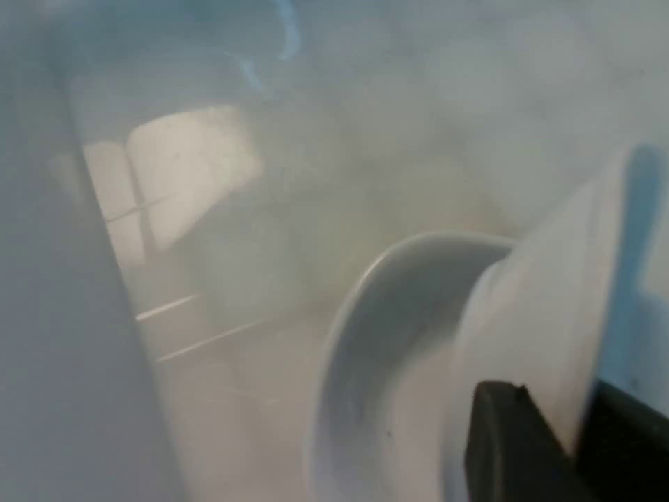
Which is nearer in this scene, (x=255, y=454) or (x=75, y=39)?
(x=255, y=454)

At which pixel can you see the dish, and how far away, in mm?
(393, 335), 238 mm

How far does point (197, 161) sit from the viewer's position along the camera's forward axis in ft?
0.892

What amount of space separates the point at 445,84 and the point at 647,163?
91 mm

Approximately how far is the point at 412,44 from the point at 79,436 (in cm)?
21.9

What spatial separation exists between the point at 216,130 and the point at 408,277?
0.356 ft

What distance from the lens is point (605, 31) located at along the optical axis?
298 millimetres

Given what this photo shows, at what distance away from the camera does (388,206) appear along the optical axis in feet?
0.873

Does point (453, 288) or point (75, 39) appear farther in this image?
point (75, 39)

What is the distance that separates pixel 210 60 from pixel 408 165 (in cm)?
10.3

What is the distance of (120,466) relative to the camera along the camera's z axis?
0.228 metres

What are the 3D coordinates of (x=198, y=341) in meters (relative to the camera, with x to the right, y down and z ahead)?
(-0.053, 0.036, 0.244)

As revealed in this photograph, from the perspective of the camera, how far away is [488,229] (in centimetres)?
26.3

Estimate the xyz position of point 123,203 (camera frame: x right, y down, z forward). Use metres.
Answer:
(-0.089, -0.020, 0.264)

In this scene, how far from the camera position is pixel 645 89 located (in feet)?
0.941

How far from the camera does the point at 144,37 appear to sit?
294mm

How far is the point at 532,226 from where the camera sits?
0.864ft
